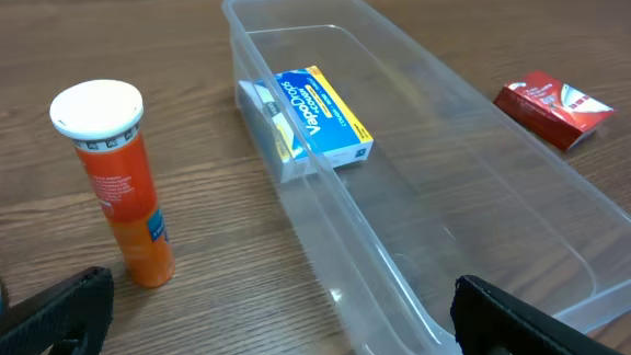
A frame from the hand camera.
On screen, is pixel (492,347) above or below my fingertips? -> below
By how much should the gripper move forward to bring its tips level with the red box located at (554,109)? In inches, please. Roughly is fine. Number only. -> 11
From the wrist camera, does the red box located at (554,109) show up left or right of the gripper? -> right
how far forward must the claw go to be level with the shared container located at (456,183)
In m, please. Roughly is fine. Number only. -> 0.18
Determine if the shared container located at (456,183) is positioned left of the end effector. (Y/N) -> N
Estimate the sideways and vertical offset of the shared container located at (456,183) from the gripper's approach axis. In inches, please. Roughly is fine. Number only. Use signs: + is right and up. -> (6, -3)
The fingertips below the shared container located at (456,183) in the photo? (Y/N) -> Y
